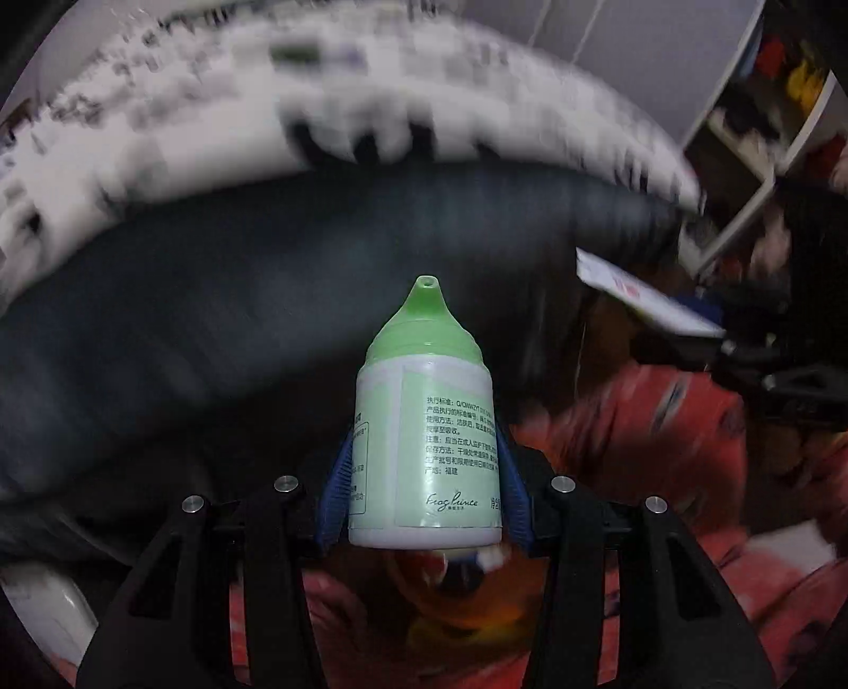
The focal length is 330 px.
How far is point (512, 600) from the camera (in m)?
0.294
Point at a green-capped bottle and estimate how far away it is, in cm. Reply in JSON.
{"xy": [424, 451], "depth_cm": 8.8}
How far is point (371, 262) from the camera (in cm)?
13.7
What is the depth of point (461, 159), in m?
0.159
